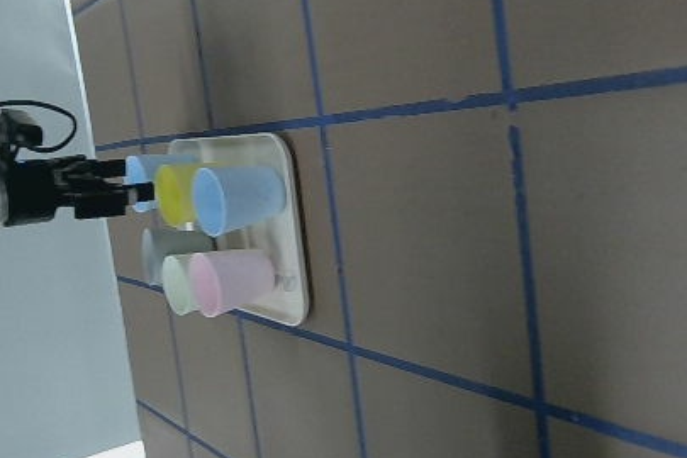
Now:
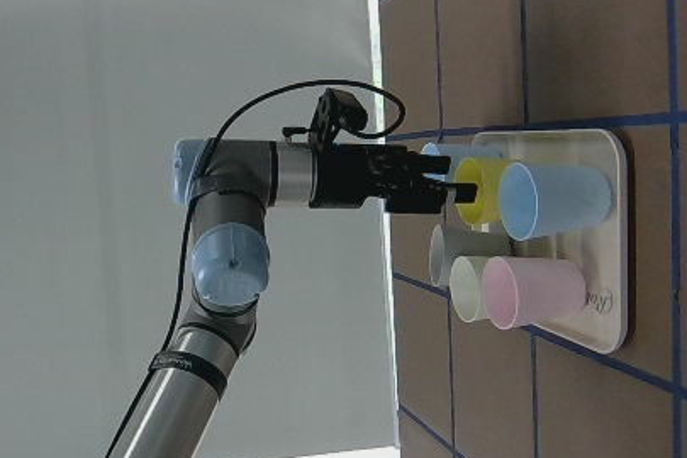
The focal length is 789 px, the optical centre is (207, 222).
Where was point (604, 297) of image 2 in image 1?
[289, 277]
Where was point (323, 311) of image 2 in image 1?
[55, 321]
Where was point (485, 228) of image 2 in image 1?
[189, 227]
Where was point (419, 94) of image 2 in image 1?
[119, 105]
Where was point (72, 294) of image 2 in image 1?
out of view
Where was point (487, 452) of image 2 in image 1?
[215, 429]
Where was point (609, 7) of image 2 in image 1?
[264, 27]
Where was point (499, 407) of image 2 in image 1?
[220, 387]
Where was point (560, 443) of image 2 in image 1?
[271, 410]
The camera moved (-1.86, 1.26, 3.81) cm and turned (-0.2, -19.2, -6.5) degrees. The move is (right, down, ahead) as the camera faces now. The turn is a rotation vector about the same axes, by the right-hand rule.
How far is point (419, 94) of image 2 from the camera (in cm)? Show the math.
Same point in image 1: (119, 105)
Lens distortion: small
Corrected for the turn = (119, 105) rotated by (0.2, 19.2, 6.5) degrees = (401, 105)
Shift in x = 401 - 419 = -18 px
Pixels from centre = 401 - 207 = 194 px
Depth = (focal length * move right - pixels from centre * move ahead) / shift = (789 * (-1.86) - 194 * 3.81) / (-18) = (-1467.54 - 739.14) / (-18) = -2206.68 / (-18) = 122.6 cm
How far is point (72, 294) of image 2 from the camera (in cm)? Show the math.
Same point in image 1: out of view, so can't triangulate
Depth ≈ 160.0 cm
